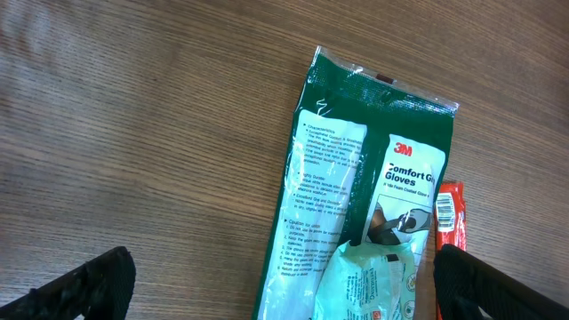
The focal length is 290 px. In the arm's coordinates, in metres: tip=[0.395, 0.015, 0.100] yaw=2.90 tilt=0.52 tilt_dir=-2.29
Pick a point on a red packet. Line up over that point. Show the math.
Red packet: pixel (449, 204)
Where the gripper would land: (243, 209)
Gap right in the picture ≈ 0.176 m
Gap up in the picture ≈ -0.002 m
Picture right, in the arm's axes = (cos(yaw), sin(yaw)) = (cos(2.90), sin(2.90)) = (-0.971, 0.239)
Picture up, in the arm's axes = (-sin(yaw), cos(yaw)) = (-0.239, -0.971)
Move = gap right * picture right + gap up * picture up = 0.176 * (-0.971, 0.239) + (-0.002) * (-0.239, -0.971) = (-0.170, 0.044) m
Goal = tip + move = (0.395, 0.015) + (-0.170, 0.044) = (0.225, 0.059) m
Distance to move = sqrt((-0.170)^2 + 0.044^2) = 0.176 m
Lined up before moving (within 0.02 m)? 0.176 >= 0.02, so no
